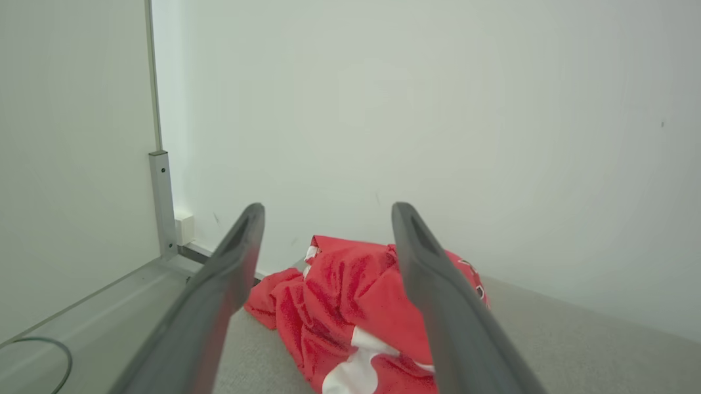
[request] Can you estimate how far the garment located at (356,322) is from point (575,74)? Tell me briefly.
[reply] roughly 50.4 cm
[request] Distance of the vertical panel located at (21,117) relative to point (186,318)? Tell me briefly.
[reply] It's about 70.4 cm.
[request] Point (119,158) is how far from point (117,21)? Tell me briefly.
[reply] It comes to 29.1 cm.
[request] At what distance from the camera does the garment located at (356,322) appear? Tell me briefly.
[reply] 24.2 cm.
